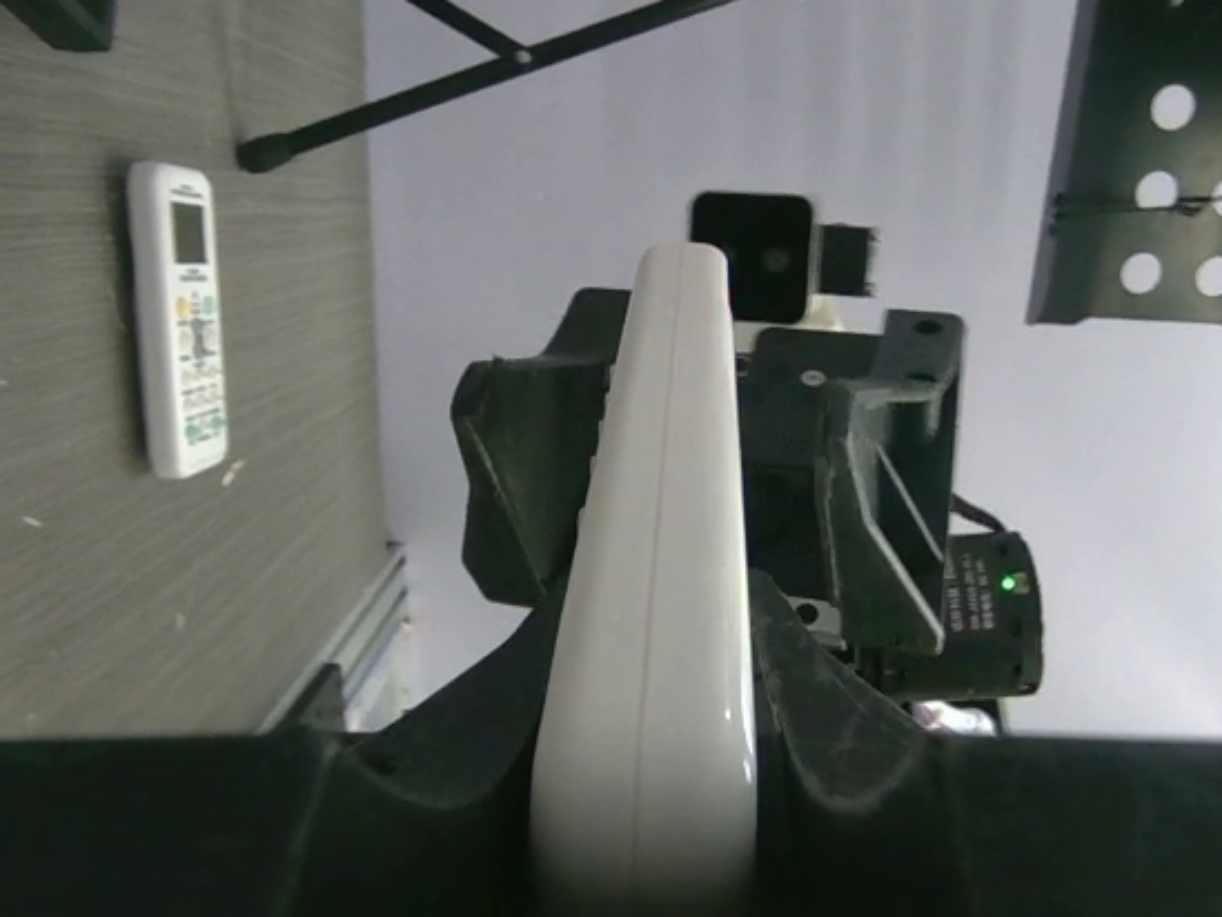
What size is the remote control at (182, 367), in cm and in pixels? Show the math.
Real size ≈ 13.1 cm
Opposite edges: (167, 165), (191, 476)
Apparent size = √((191 − 167)² + (476 − 165)²) = 312 px
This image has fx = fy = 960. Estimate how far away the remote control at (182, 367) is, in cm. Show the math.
Distance = focal length × real size / apparent size = 960 × 13.1 / 312 = 40.3 cm
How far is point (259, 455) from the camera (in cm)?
54.2
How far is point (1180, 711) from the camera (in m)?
0.927
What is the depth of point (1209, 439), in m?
0.855
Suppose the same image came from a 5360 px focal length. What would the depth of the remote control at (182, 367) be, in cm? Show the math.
Distance = focal length × real size / apparent size = 5360 × 13.1 / 312 = 225.1 cm
